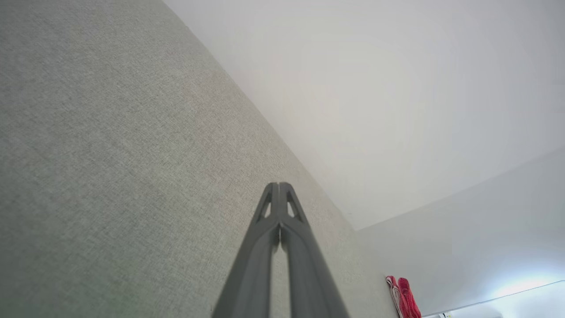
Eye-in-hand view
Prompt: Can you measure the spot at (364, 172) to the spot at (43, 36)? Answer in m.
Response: 0.736 metres

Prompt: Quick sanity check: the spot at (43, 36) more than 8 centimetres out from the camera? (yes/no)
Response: yes

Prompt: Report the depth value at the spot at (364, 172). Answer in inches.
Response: 28.0 inches

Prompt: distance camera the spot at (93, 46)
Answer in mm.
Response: 199 millimetres

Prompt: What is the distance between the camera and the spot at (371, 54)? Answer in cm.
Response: 53.3 centimetres

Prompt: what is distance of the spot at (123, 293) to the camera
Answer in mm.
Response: 133 millimetres

